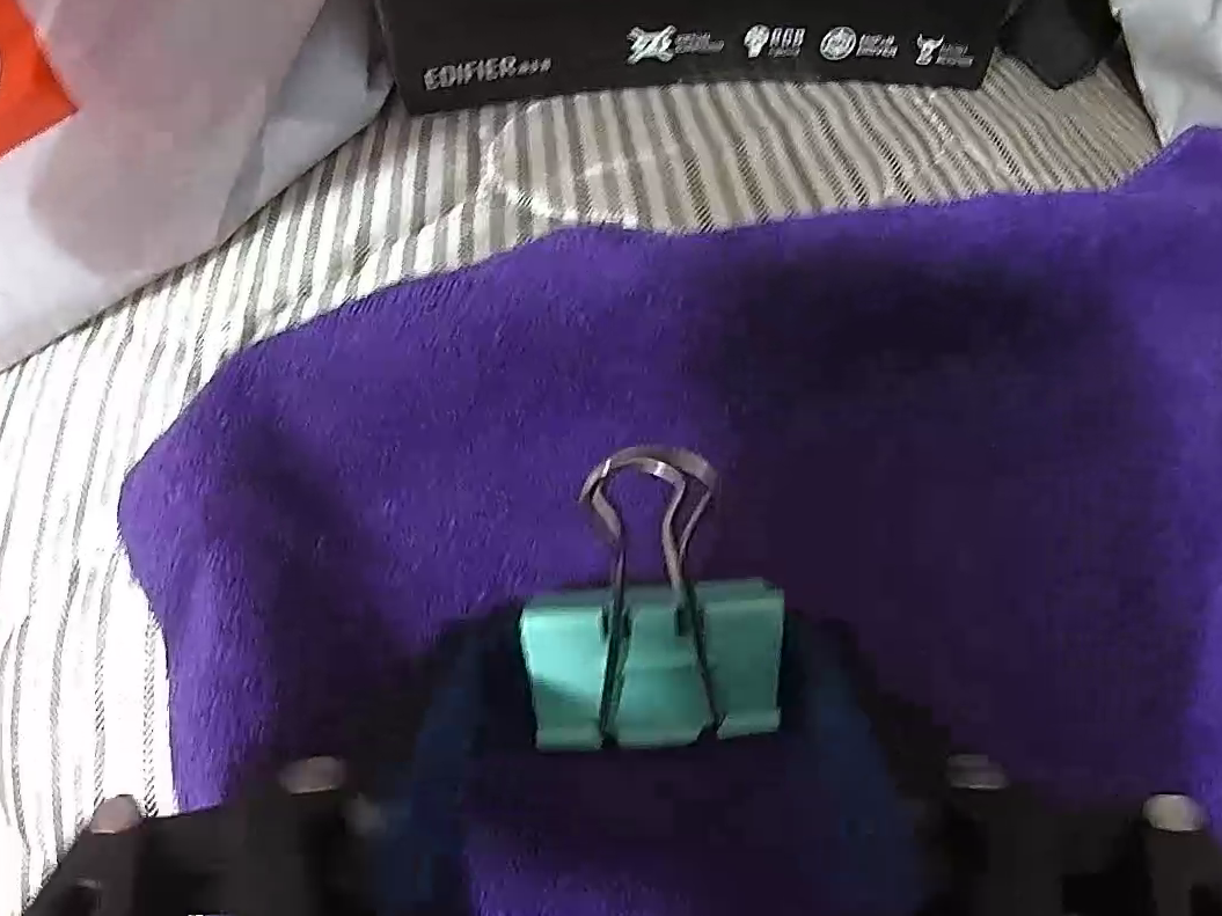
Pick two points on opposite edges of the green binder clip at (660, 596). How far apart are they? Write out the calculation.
True size ≈ 3.9 cm
Edges: (535, 600), (781, 594)
Apparent size = sqrt((781 - 535)^2 + (600 - 594)^2) = 246 px
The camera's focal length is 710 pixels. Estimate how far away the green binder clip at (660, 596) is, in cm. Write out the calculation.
Distance = focal length * true size / apparent size = 710 * 3.9 / 246 = 11.3 cm
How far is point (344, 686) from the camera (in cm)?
10.7
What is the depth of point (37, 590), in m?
0.133
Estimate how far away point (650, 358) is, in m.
0.133
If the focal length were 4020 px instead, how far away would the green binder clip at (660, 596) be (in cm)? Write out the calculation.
Distance = focal length * true size / apparent size = 4020 * 3.9 / 246 = 63.7 cm
